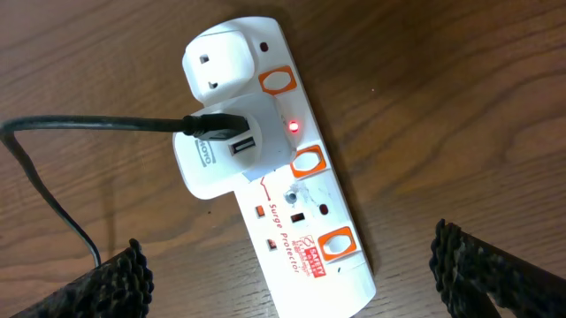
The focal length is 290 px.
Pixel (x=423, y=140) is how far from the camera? 18.5 cm
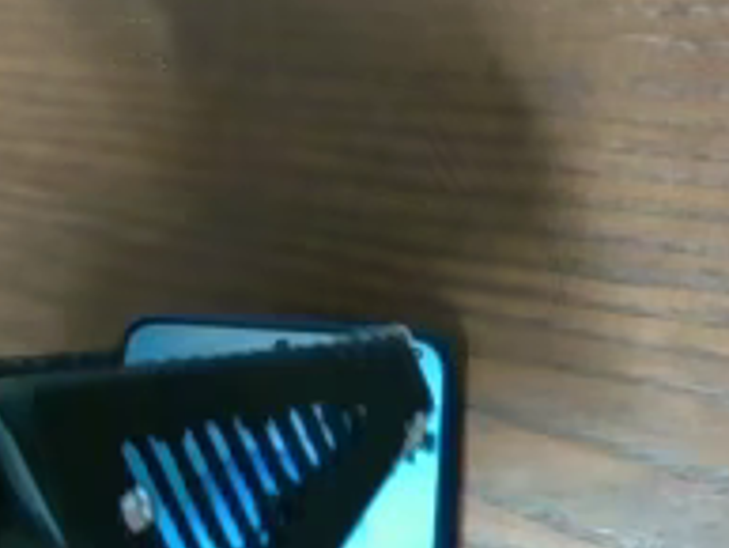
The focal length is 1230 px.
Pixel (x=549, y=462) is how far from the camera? 26.0 cm
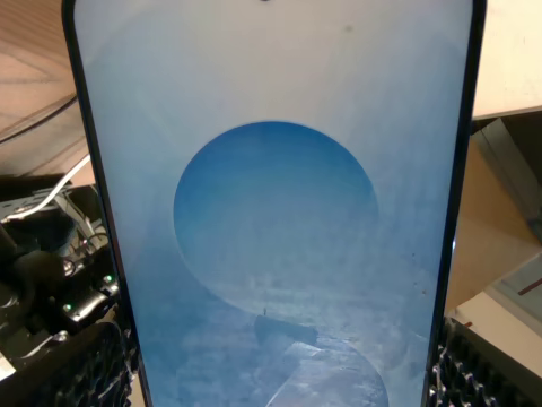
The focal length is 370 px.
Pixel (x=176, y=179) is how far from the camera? 8.0 cm
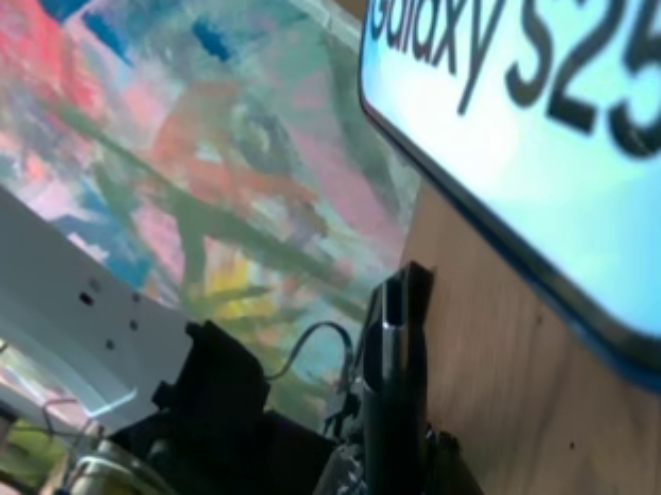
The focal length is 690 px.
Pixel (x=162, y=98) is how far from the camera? 104.0 cm
